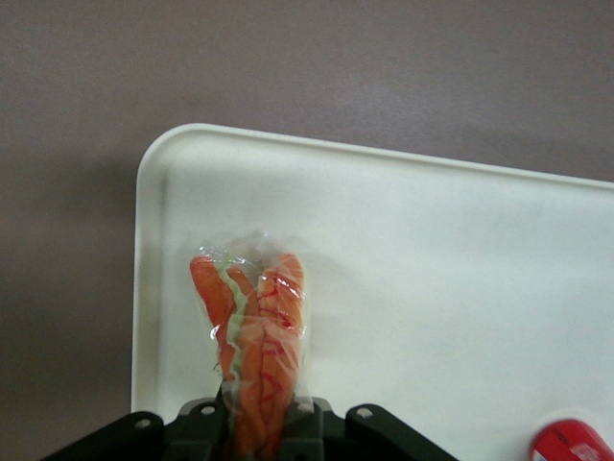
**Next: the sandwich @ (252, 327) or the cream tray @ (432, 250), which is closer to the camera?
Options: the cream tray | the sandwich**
the sandwich

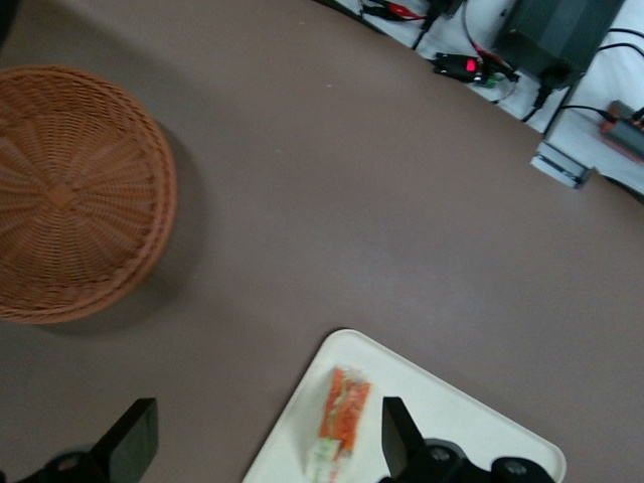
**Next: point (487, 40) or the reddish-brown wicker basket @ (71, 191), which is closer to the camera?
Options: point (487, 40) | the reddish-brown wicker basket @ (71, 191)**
the reddish-brown wicker basket @ (71, 191)

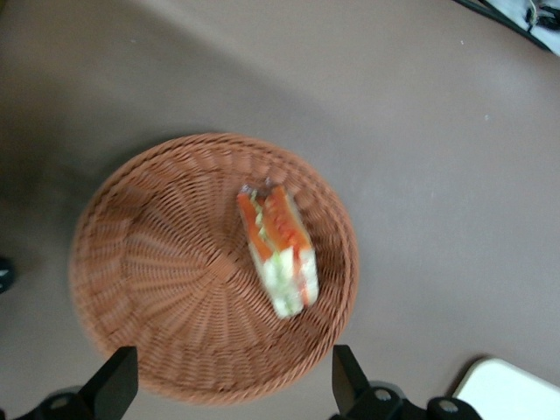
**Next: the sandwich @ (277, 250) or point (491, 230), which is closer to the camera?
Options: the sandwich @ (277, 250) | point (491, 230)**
the sandwich @ (277, 250)

